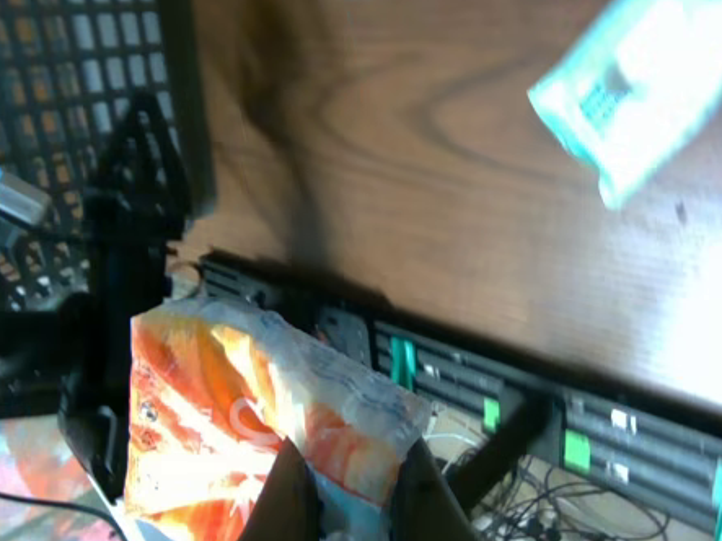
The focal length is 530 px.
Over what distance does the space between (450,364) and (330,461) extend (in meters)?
0.36

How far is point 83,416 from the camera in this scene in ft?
1.22

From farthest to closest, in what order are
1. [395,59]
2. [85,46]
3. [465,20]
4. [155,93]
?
1. [155,93]
2. [85,46]
3. [395,59]
4. [465,20]

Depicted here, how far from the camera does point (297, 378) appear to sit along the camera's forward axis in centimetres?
9.6

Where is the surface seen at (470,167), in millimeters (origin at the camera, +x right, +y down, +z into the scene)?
(74, -70, 363)

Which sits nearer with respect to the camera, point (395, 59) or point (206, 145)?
point (395, 59)

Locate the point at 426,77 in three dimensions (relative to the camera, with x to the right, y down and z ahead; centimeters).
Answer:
(4.4, -13.1, 36.2)

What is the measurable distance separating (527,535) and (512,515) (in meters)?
0.02

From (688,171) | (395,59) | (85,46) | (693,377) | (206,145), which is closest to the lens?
(688,171)

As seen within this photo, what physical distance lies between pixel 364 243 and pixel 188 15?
29.4 centimetres

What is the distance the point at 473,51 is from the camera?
0.33m

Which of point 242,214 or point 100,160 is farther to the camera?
point 242,214

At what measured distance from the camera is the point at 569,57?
11.62 inches

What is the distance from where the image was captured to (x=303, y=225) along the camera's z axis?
51.4 cm

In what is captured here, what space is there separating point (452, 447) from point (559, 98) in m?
0.30

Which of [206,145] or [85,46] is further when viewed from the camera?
[206,145]

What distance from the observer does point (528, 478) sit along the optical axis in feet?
1.35

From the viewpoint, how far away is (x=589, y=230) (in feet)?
1.05

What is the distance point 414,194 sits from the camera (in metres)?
0.41

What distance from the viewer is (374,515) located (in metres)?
0.08

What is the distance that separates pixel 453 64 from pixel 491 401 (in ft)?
0.81

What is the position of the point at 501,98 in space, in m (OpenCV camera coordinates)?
(0.086, -0.106, 0.331)

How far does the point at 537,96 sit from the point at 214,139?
1.225 feet
